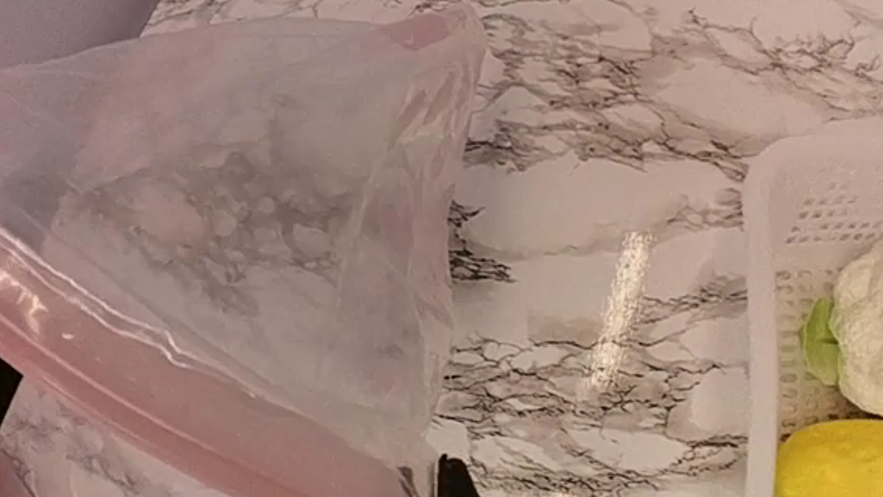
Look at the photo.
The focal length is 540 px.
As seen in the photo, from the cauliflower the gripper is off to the left.
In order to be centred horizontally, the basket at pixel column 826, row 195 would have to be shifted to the left.
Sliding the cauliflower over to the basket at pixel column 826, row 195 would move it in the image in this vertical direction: up.
